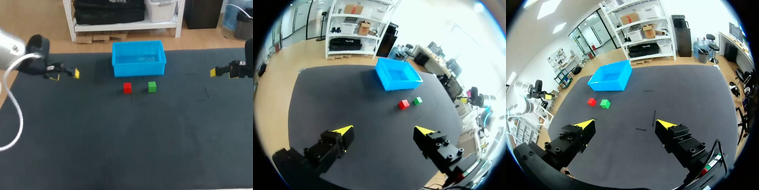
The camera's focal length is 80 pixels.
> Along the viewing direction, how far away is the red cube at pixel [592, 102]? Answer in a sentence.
It's 1.3 feet away.
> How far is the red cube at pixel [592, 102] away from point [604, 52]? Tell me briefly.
13.1 feet or so.
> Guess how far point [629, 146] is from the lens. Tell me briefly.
Roughly 0.7 feet from the viewpoint.
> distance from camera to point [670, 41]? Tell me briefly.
About 4.5 feet.
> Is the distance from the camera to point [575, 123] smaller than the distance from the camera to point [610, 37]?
yes
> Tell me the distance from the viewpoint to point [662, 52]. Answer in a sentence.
It's about 5.0 feet away.
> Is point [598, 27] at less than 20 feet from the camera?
yes
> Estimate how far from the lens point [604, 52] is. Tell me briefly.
Around 12.2 feet.
